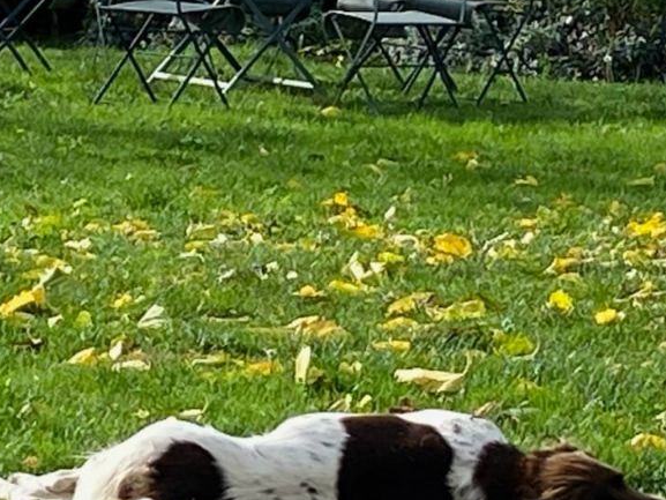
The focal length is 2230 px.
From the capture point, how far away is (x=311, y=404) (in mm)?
5901

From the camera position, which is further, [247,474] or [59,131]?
[59,131]

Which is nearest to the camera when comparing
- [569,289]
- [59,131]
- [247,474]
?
[247,474]

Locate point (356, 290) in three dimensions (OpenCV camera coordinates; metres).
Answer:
(0.08, 0.14, 7.51)

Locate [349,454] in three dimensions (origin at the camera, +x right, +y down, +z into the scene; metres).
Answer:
(0.04, 0.45, 4.91)

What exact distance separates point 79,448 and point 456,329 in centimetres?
182

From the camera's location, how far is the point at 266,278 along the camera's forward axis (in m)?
7.72

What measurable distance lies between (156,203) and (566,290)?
2.45 metres

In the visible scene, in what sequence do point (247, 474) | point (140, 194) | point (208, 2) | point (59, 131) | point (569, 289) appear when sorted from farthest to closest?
1. point (208, 2)
2. point (59, 131)
3. point (140, 194)
4. point (569, 289)
5. point (247, 474)

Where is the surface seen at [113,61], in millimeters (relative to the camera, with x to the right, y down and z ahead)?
(-1452, -1246, 14829)

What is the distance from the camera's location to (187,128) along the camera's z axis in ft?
38.0

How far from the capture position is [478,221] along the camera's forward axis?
30.0 feet

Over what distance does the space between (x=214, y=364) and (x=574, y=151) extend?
5052 mm

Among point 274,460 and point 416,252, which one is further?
point 416,252

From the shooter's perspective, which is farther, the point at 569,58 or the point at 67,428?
the point at 569,58

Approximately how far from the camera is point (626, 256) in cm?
827

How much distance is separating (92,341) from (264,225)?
7.48 feet

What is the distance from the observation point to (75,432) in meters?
5.54

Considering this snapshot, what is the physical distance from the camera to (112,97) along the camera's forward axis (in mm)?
12818

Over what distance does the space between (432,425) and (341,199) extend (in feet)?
14.4

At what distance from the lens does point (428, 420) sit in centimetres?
510

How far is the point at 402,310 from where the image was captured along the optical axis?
23.5 ft

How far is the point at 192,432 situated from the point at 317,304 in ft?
8.08
